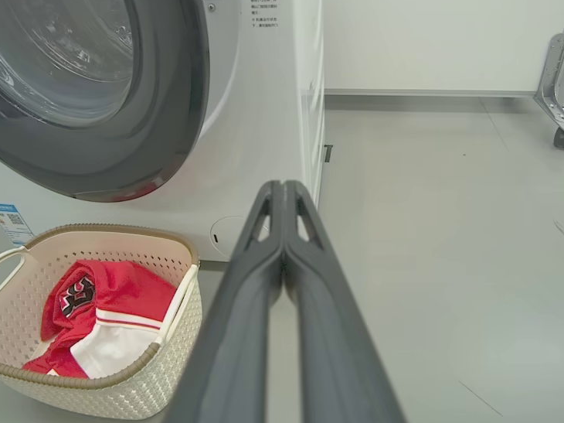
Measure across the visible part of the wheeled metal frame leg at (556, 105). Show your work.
True size ≈ 25.9 cm
Edges: (548, 48), (562, 148)
Apparent size = √((562 − 548)² + (148 − 48)²) = 101 px
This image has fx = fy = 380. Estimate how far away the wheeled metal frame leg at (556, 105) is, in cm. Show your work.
Distance = focal length × true size / apparent size = 380 × 25.9 / 101 = 97.4 cm
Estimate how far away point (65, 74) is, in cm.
53.7
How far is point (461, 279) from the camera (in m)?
0.642
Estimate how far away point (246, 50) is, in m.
0.442
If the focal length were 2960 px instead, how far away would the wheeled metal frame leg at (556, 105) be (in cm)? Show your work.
Distance = focal length × true size / apparent size = 2960 × 25.9 / 101 = 759.0 cm
